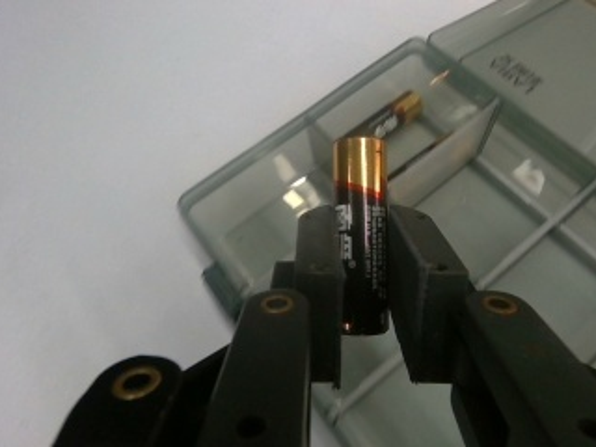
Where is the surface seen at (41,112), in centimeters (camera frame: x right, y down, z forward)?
(-15.3, -6.6, 25.1)

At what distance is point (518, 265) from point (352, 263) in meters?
0.11

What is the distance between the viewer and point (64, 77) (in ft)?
0.85

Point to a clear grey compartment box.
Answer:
[241, 209]

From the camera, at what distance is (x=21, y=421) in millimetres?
178

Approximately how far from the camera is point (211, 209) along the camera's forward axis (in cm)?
17.7

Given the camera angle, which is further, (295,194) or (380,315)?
(295,194)

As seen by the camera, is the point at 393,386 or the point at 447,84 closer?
the point at 393,386

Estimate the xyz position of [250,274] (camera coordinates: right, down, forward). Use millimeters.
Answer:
(-22, 24, 188)

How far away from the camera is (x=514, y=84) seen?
196 mm

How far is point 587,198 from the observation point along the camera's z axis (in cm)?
14.2

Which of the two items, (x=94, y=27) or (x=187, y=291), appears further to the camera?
(x=94, y=27)

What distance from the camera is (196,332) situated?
182 mm

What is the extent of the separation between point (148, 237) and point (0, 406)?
0.306ft

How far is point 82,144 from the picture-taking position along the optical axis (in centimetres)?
23.6

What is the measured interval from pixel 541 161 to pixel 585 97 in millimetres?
47

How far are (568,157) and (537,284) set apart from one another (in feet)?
0.17

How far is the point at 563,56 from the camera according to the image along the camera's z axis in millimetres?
209
